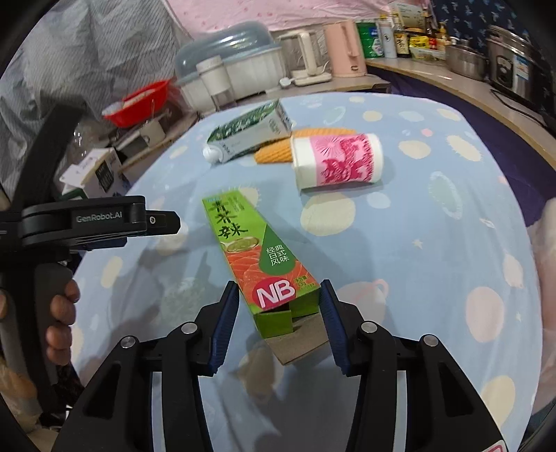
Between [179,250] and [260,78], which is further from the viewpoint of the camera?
[260,78]

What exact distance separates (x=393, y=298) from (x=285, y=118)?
260 mm

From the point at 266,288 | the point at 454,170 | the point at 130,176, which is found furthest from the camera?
the point at 130,176

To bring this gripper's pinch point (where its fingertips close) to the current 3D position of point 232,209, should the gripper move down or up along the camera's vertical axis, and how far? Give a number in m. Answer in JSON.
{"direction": "up", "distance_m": 0.057}

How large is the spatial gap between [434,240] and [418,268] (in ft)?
0.112

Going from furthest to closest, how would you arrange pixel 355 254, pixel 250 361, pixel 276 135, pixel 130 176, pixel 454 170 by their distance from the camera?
pixel 130 176
pixel 276 135
pixel 454 170
pixel 355 254
pixel 250 361

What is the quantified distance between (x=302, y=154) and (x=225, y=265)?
120mm

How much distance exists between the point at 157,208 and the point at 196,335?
0.916 ft

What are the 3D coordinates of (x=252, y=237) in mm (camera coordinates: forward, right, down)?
(147, -18, 2)

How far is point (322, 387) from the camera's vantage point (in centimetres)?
11.0

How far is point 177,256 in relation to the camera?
21.7cm

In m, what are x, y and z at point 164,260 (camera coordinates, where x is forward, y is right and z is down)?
(0.218, -0.130, 0.030)

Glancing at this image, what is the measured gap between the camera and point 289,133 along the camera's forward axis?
0.874ft

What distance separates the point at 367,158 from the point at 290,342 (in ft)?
0.530

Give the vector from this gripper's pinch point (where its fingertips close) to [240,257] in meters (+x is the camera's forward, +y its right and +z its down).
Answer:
(0.002, -0.025, -0.022)

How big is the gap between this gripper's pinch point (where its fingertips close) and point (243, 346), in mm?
55

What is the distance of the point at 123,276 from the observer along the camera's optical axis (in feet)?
0.727

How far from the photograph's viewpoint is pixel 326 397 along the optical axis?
10.6 cm

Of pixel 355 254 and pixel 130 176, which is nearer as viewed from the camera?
pixel 355 254

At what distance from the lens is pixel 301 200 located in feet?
0.713

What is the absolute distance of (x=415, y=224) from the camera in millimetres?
165

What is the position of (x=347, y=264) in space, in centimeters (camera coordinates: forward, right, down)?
(16.2, 5.3, 2.4)

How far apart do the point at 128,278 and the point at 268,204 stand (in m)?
0.198

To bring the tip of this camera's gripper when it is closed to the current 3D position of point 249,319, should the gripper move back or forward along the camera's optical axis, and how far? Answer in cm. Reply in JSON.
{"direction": "forward", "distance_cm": 2.5}

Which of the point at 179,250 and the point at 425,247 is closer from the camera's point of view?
the point at 425,247

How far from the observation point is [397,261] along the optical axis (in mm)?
150

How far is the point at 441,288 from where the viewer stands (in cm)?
12.5
